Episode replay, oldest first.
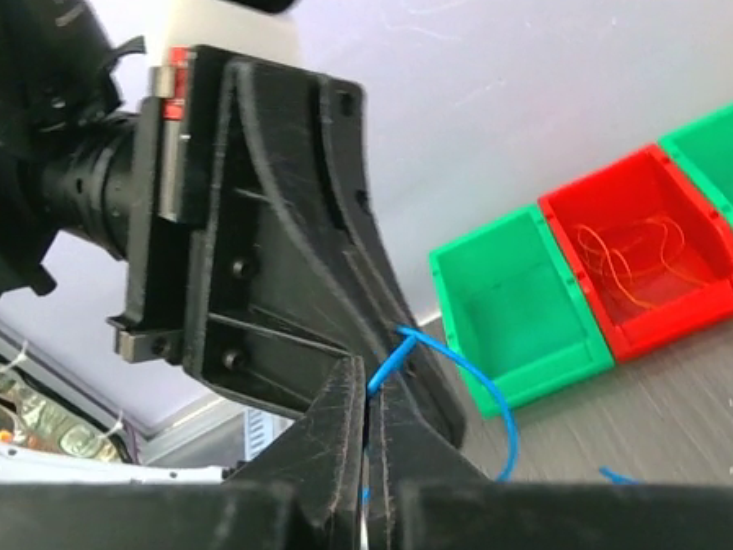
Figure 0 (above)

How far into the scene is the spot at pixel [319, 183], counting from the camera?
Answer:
19.5 centimetres
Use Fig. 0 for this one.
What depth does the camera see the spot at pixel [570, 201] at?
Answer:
61.5 centimetres
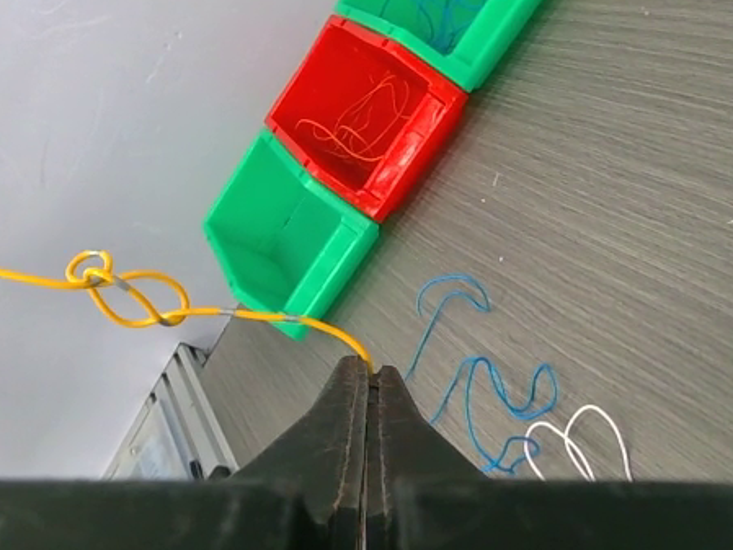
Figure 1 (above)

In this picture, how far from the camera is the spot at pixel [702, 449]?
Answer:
29.5 centimetres
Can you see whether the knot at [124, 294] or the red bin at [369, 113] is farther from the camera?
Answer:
The knot
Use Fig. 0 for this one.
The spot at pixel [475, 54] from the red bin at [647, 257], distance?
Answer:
25.2 centimetres
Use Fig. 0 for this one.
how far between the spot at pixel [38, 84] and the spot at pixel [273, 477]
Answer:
20.5 centimetres
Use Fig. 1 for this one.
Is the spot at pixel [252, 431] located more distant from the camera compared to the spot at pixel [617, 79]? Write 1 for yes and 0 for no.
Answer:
1
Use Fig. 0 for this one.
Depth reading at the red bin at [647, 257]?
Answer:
59.9 centimetres
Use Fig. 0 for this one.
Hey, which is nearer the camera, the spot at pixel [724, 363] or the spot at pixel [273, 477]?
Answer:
The spot at pixel [273, 477]
